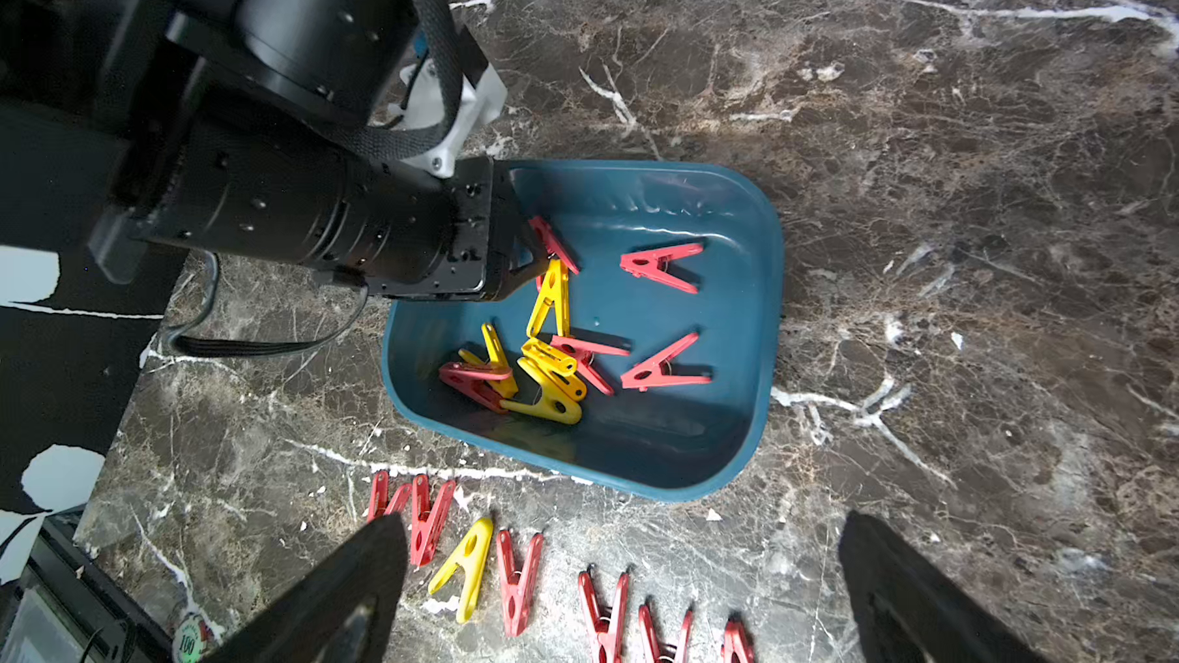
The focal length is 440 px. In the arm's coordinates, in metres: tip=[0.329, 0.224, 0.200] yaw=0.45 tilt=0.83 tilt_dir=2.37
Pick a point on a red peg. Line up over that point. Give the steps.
Red peg: at (606, 628)
Where the gripper would land: (712, 478)
Offset right in the image ≈ -0.078 m
Offset up in the image ≈ -0.086 m
Image right, in the arm's axes = (cos(yaw), sin(yaw)) = (cos(0.45), sin(0.45)) = (0.900, 0.435)
Image up, in the arm's axes = (-sin(yaw), cos(yaw)) = (-0.435, 0.900)
Move = offset right × image right + offset up × image up = -0.078 × (0.900, 0.435) + (-0.086) × (-0.435, 0.900) = (-0.033, -0.111) m
Goal = tip + move = (0.329, 0.224) + (-0.033, -0.111) = (0.296, 0.113) m
Distance to move = √((-0.033)² + (-0.111)²) = 0.116 m
Lined up before moving (within 0.02 m)? 0.116 ≥ 0.02, so no
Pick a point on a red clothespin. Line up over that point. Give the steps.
Red clothespin: at (649, 262)
Where the gripper would land: (712, 478)
Offset right in the image ≈ -0.043 m
Offset up in the image ≈ 0.121 m
Image right, in the arm's axes = (cos(yaw), sin(yaw)) = (cos(0.45), sin(0.45)) = (0.900, 0.435)
Image up, in the arm's axes = (-sin(yaw), cos(yaw)) = (-0.435, 0.900)
Move = offset right × image right + offset up × image up = -0.043 × (0.900, 0.435) + 0.121 × (-0.435, 0.900) = (-0.091, 0.090) m
Goal = tip + move = (0.329, 0.224) + (-0.091, 0.090) = (0.238, 0.314) m
Distance to move = √((-0.091)² + 0.090²) = 0.128 m
Lined up before moving (within 0.02 m)? 0.128 ≥ 0.02, so no
